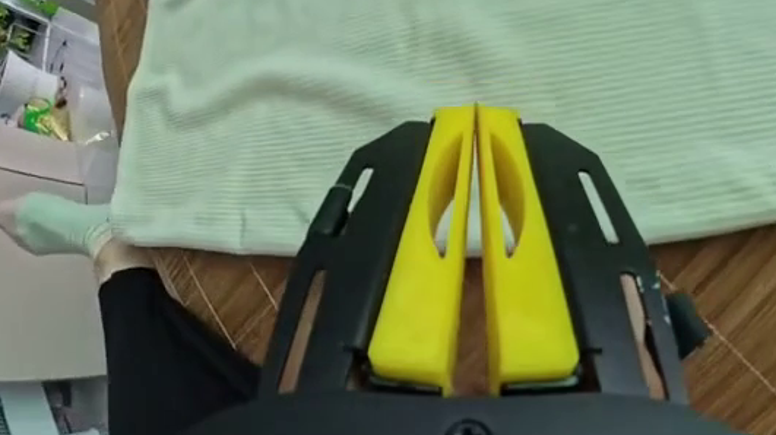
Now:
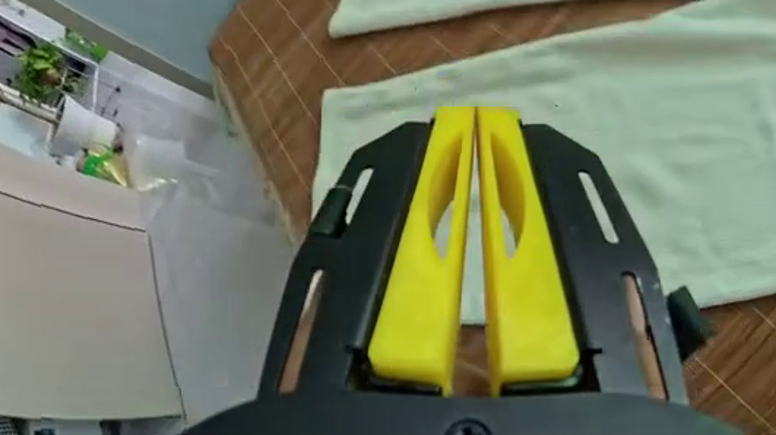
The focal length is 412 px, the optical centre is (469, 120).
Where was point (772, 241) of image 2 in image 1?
[694, 140]
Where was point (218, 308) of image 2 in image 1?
hidden
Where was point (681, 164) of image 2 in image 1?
[535, 12]
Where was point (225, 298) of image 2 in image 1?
hidden
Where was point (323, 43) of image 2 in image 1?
out of view
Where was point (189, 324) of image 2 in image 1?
hidden
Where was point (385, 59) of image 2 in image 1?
out of view
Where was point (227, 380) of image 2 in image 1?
hidden
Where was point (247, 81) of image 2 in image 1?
out of view
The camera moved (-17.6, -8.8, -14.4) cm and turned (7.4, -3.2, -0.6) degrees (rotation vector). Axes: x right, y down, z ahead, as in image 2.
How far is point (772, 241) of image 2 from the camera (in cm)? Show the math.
Match in image 1: (694, 140)
Lens distortion: too large to triangulate
Depth ~ 35.9 cm
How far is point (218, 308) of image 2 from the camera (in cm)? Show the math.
Match in image 1: hidden, so can't triangulate
Depth ~ 158.1 cm
